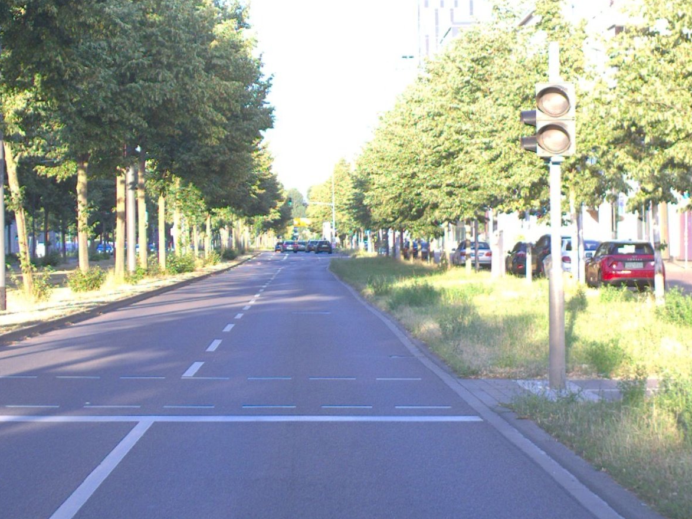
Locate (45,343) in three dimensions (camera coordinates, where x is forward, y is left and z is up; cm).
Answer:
(2976, 443, -123)

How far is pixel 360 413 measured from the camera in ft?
59.2

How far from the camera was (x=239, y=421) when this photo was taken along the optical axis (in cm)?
1723

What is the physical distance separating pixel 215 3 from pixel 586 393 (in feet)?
148

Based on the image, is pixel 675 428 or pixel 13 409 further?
pixel 13 409

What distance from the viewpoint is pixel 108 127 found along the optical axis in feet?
172

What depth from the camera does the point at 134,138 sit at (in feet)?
174

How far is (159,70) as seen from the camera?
176 ft

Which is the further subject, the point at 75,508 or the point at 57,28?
the point at 57,28

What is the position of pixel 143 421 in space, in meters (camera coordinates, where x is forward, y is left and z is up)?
(17.02, 1.71, -1.36)

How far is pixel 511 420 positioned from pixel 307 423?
1.80m

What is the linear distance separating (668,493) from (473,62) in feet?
210

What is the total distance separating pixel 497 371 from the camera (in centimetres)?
2275

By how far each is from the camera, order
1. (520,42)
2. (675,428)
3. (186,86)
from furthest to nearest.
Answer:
(520,42), (186,86), (675,428)

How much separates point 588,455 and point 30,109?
30368 mm

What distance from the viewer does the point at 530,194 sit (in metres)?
55.0

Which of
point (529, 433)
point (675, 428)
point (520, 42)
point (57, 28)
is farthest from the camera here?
point (520, 42)

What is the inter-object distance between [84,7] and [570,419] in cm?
1929

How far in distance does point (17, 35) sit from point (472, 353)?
13.9 meters

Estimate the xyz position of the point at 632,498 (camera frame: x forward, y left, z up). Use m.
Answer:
(11.65, -1.65, -1.37)

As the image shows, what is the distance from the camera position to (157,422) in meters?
17.0

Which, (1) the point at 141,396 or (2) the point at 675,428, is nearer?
(2) the point at 675,428

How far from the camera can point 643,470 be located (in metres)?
12.6
